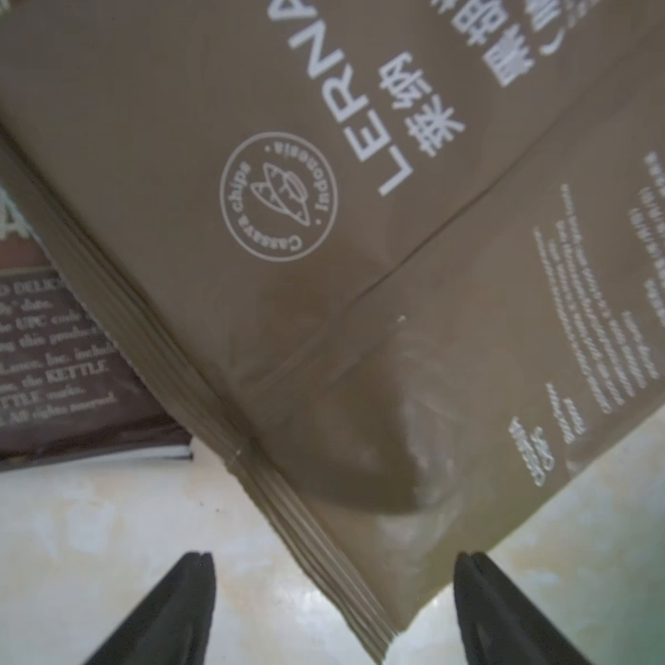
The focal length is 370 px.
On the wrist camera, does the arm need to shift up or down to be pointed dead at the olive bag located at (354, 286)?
up
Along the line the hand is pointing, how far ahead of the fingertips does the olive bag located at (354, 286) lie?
around 29 mm
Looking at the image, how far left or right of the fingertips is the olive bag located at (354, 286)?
8 mm right
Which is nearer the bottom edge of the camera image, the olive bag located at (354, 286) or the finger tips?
the finger tips
